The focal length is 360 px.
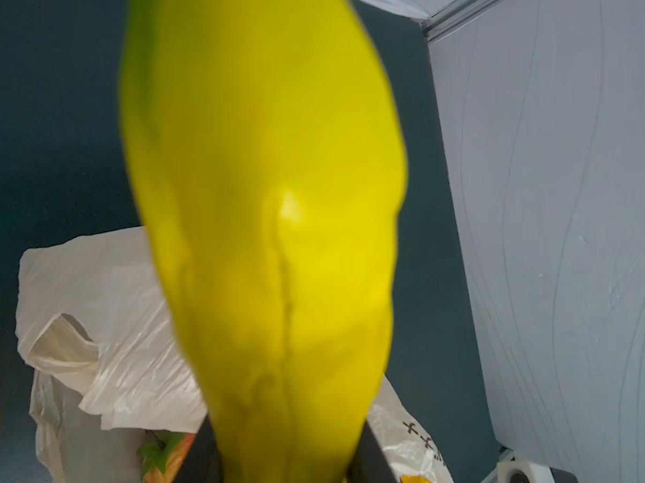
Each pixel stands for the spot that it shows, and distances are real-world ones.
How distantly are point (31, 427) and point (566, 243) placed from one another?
0.692 metres

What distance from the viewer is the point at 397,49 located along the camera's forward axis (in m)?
0.589

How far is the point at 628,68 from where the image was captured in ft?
1.726

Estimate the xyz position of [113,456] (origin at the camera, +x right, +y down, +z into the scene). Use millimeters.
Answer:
(-169, 162, 275)

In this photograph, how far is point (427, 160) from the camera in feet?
2.023

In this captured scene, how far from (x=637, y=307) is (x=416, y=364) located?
304mm

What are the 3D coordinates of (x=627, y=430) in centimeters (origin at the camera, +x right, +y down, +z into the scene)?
(42.7, 25.1, 57.6)

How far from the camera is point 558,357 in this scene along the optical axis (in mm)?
622

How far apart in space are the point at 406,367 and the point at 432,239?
0.193 metres

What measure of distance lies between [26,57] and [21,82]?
21 mm

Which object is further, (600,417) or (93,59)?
(600,417)

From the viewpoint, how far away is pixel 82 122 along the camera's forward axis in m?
0.280

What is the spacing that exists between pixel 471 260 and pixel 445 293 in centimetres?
11.9

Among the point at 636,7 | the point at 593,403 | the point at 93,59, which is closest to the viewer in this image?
the point at 93,59

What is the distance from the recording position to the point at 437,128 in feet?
2.127

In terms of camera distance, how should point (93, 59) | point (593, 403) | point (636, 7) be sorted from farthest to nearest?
point (593, 403) > point (636, 7) > point (93, 59)

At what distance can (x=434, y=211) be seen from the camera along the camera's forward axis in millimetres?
614

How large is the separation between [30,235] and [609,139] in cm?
70.0

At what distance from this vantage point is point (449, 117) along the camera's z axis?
693 millimetres

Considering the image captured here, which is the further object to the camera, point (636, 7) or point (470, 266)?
point (470, 266)

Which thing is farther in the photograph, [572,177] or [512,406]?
[512,406]

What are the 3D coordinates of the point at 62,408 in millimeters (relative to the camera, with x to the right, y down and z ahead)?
(-199, 119, 254)

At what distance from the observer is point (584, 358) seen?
599mm
